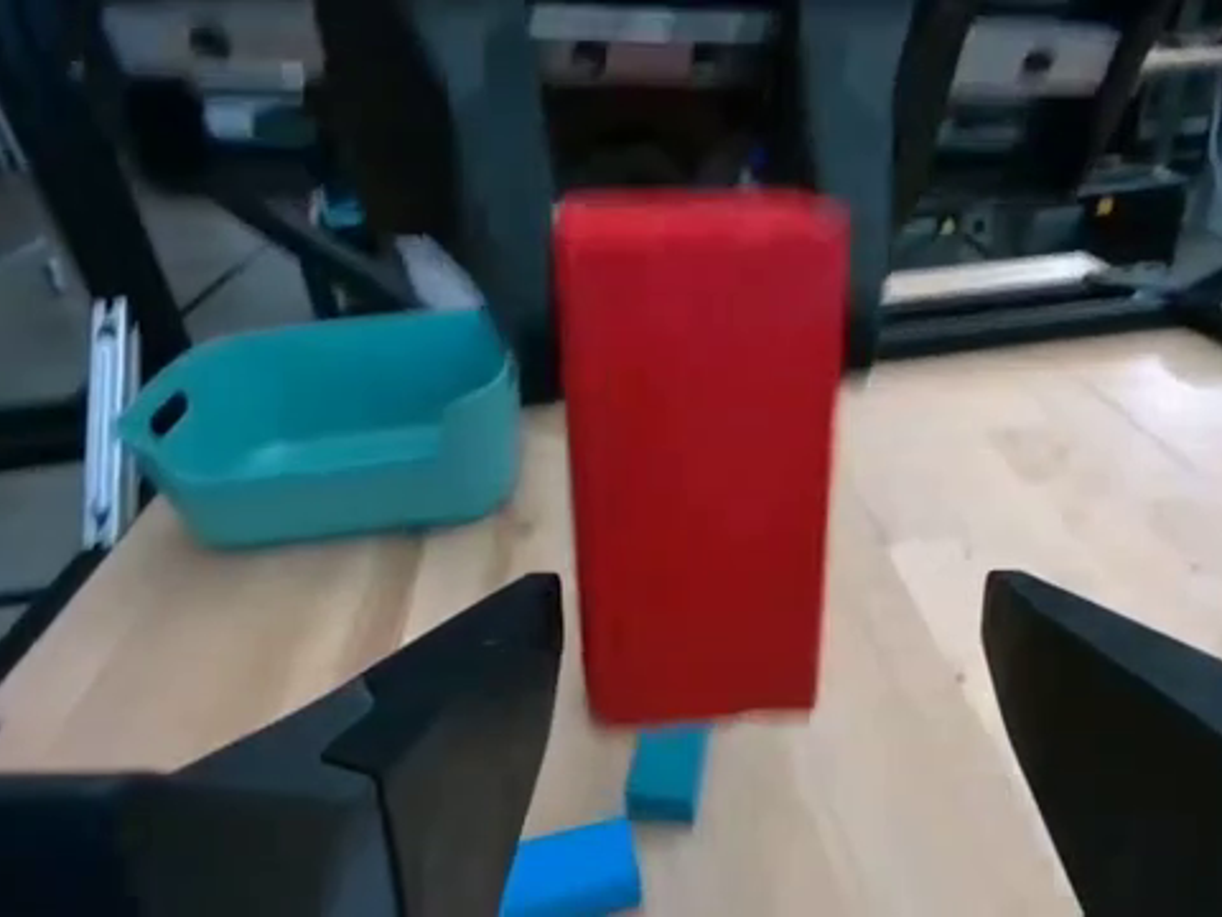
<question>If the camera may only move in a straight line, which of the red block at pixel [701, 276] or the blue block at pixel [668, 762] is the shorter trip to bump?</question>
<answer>The red block.</answer>
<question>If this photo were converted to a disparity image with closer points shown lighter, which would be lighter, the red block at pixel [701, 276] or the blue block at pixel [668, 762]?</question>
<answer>The red block.</answer>
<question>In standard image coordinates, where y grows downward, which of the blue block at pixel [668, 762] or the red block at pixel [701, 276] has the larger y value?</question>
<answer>The blue block.</answer>
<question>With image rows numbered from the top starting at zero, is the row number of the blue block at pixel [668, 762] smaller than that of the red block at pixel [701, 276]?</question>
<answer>No.</answer>
